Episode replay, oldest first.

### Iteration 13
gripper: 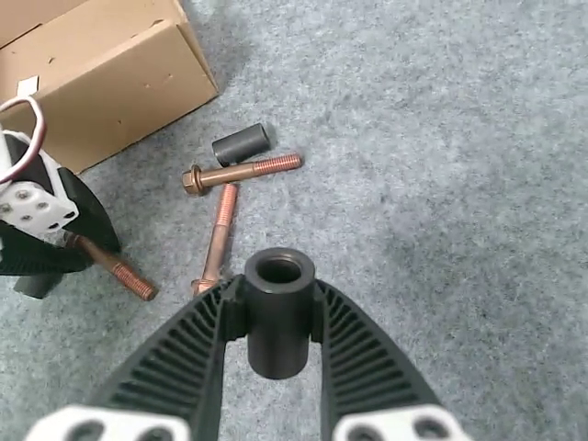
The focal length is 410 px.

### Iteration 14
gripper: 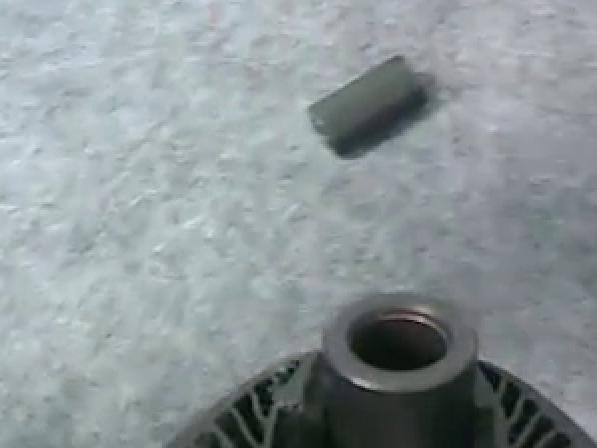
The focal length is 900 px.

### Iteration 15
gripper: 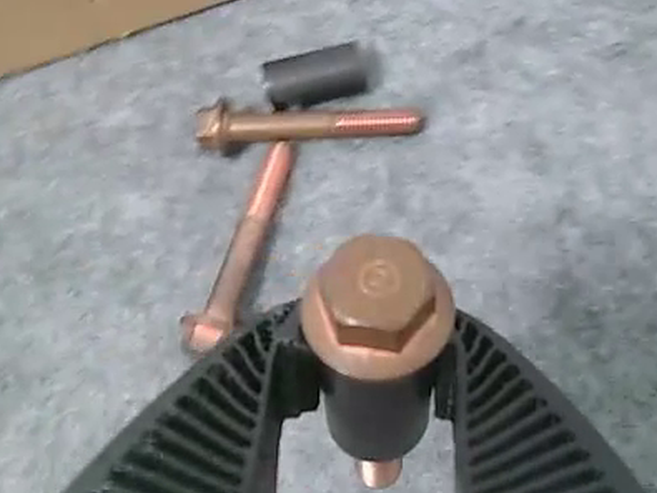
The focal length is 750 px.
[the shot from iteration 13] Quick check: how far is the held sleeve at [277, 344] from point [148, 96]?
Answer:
~21.7 cm
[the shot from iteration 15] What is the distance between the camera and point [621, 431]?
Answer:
Point [621, 431] sits about 20.6 cm away.
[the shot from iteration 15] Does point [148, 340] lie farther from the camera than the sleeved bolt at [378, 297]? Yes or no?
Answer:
yes
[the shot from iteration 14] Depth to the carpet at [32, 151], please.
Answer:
About 32.5 cm from the camera.
